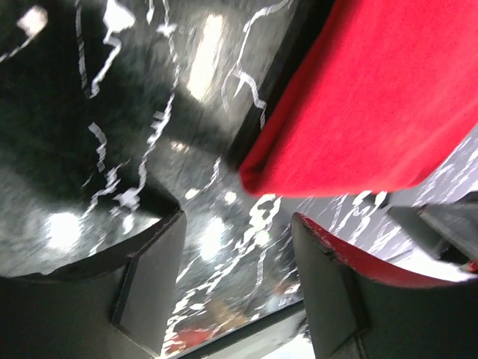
1. Left or right of the claw is the red cloth at pixel <379, 102>? Reply in plain English.
Right, that's it.
2. Project the fingertip-to-red cloth at pixel <379, 102> vector onto the approach axis: how long is it? A rough figure will do. Reply in plain English.
5cm or so.
